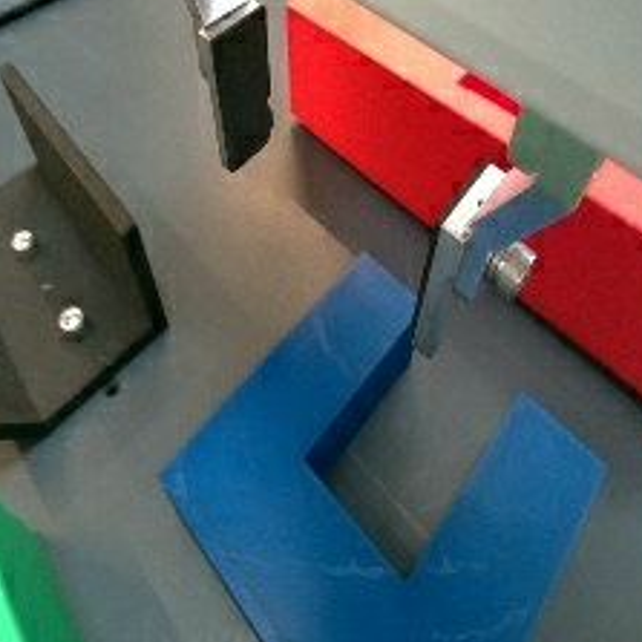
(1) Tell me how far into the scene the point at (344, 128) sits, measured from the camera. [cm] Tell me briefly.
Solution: 24.0 centimeters from the camera.
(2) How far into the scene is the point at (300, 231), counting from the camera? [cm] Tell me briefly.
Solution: 22.9 centimeters.
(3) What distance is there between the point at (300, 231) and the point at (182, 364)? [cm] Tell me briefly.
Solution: Approximately 7.8 centimeters.
